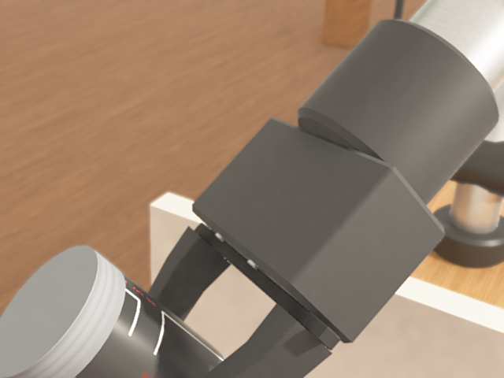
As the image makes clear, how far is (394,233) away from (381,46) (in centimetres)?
8.2

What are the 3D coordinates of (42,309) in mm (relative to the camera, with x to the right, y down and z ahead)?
(-80, 46, 283)

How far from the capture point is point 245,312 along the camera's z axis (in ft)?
1.556

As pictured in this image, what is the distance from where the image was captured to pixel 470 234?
0.775m

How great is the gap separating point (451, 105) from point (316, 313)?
10.1 cm

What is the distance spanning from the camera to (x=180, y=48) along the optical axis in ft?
11.740

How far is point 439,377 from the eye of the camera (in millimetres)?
417

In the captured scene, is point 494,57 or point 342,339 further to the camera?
point 494,57

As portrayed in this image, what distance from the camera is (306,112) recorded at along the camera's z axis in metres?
0.317

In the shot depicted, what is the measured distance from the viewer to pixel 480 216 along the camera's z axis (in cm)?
76.6

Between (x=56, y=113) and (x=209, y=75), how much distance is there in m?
0.757

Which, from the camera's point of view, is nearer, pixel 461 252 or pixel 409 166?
pixel 409 166

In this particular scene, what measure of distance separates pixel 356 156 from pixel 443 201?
0.644 meters

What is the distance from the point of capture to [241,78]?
3263 mm

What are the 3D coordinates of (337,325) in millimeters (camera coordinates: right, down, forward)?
(33, 53, 284)

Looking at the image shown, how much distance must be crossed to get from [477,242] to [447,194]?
0.550 feet

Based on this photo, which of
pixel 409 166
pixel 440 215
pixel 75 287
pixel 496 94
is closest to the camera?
pixel 75 287

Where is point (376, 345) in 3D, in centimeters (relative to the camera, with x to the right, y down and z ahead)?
(7.2, 9.1, 43.1)

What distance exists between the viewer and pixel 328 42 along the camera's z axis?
3740mm

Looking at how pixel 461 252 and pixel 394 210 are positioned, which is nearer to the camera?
pixel 394 210

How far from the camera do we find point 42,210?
2192 millimetres

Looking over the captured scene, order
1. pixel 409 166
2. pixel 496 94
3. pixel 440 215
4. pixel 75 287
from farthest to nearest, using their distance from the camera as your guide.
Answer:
1. pixel 440 215
2. pixel 496 94
3. pixel 409 166
4. pixel 75 287

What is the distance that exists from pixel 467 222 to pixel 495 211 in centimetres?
3.1
